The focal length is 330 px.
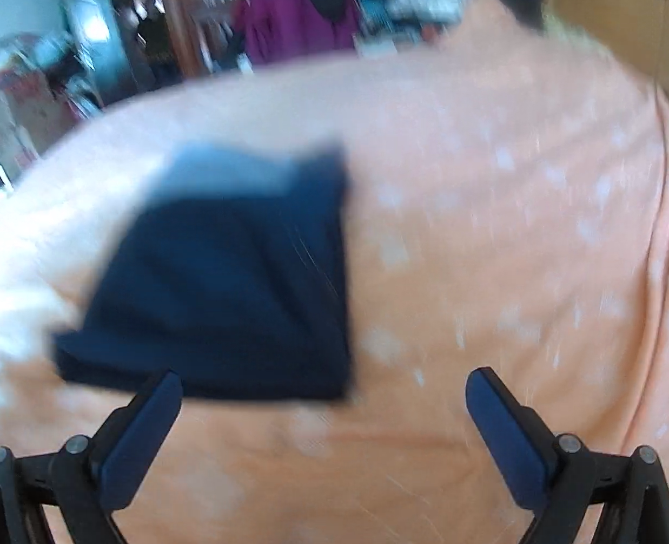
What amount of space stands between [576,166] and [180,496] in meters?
0.504

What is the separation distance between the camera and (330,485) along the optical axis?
0.156 metres

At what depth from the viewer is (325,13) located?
4.025 ft

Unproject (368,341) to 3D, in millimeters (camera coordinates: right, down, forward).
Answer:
(23, 46, 223)

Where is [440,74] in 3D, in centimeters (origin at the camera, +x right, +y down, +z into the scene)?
(25.0, -46.3, 67.0)

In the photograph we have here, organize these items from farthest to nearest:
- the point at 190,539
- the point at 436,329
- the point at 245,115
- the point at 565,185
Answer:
the point at 245,115
the point at 565,185
the point at 436,329
the point at 190,539

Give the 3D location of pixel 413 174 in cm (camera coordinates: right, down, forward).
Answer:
(9.1, -11.2, 37.2)

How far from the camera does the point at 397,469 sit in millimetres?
158

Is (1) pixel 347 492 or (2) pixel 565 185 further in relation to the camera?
(2) pixel 565 185

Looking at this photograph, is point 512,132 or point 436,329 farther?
point 512,132

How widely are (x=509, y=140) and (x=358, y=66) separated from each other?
65.7cm

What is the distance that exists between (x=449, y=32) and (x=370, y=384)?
4.496 ft

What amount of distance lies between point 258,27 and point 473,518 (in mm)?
1776

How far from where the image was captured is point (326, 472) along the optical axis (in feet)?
0.529

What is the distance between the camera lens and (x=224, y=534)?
0.445ft

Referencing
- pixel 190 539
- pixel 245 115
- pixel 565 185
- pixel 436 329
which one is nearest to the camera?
pixel 190 539

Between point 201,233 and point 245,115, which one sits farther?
point 245,115

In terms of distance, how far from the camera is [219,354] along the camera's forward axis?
210 mm

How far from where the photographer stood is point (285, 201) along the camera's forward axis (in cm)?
31.1

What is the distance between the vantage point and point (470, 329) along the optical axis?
215 millimetres

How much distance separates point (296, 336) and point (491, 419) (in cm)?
14.9

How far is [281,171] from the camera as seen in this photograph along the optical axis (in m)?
0.363

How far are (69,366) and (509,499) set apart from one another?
1.136ft
